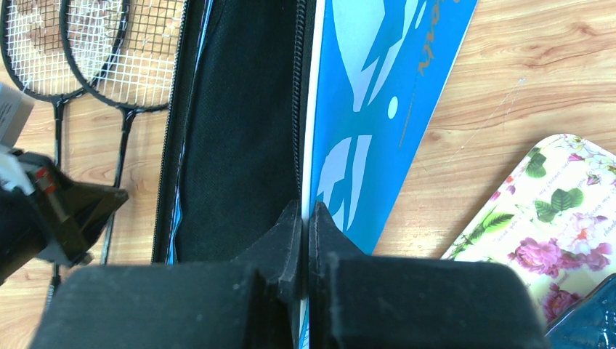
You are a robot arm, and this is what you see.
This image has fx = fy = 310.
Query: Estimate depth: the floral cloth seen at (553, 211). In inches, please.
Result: About 9.7 inches
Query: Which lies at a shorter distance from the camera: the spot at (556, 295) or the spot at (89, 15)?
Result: The spot at (556, 295)
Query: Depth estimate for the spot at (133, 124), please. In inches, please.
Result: About 14.2 inches
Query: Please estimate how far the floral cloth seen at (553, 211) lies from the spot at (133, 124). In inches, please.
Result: About 16.7 inches
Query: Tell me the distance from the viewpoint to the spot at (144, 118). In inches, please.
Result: About 14.0 inches
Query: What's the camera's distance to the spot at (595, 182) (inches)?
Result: About 9.5 inches
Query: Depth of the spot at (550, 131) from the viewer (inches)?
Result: About 10.0 inches
